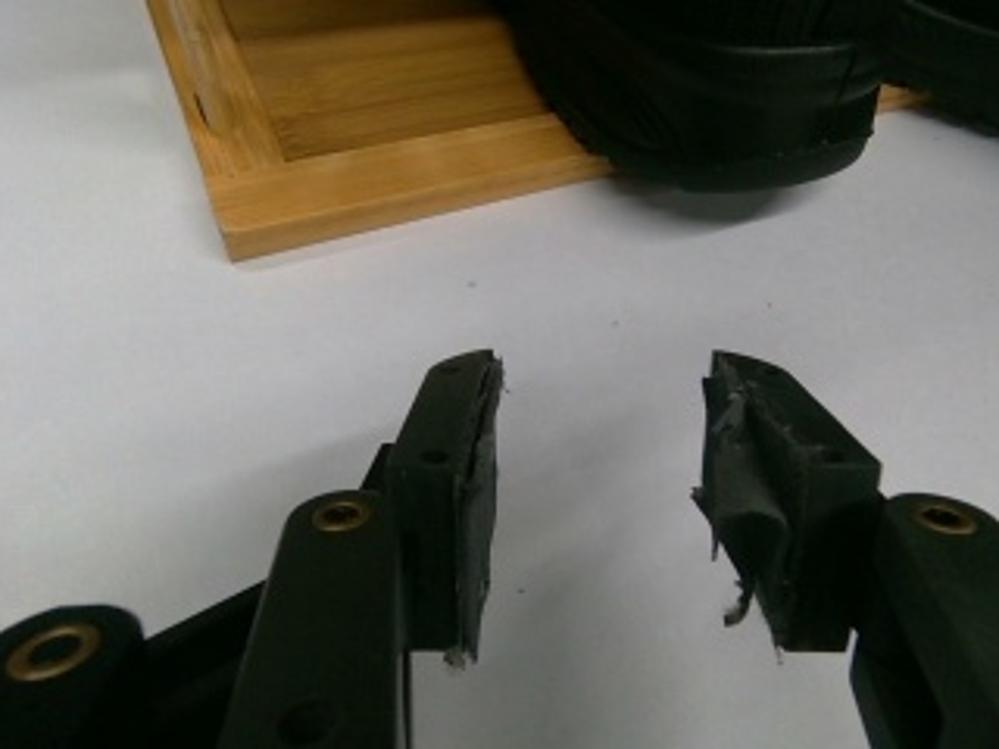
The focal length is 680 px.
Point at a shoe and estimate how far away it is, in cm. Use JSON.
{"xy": [713, 92], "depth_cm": 16.1}
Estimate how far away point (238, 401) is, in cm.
14.7
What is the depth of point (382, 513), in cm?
7.1
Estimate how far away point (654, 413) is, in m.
0.161
